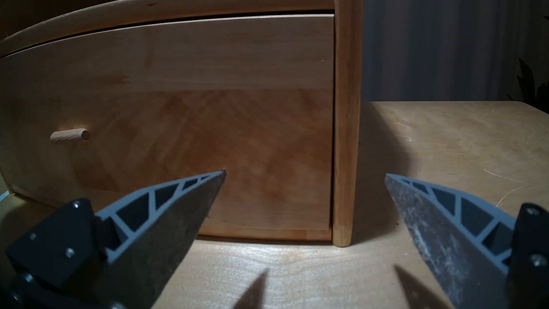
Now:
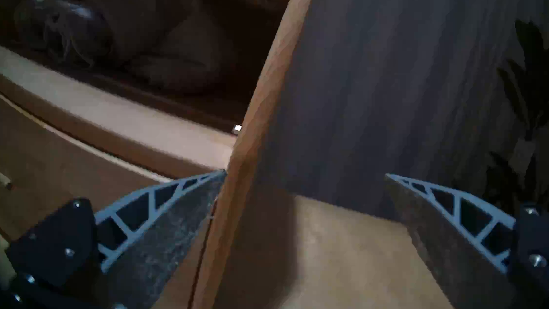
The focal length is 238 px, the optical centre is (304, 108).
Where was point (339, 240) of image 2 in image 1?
[433, 123]
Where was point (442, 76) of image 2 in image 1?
out of view
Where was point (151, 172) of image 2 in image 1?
[252, 18]
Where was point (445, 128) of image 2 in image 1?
[495, 5]
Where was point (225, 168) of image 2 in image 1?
out of view
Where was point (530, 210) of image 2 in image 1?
on the gripper
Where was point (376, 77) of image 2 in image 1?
out of view
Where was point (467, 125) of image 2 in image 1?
out of view
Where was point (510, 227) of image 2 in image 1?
on the gripper
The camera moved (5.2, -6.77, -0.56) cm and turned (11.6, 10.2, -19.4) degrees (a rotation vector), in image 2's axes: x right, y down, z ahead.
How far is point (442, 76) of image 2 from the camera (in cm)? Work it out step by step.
Match in image 1: out of view, so can't triangulate
Depth by eye ≈ 101.9 cm
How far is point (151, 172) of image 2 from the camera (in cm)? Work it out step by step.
Match in image 1: (252, 18)
Lens distortion: too large to triangulate
Depth by eye ≈ 12.5 cm
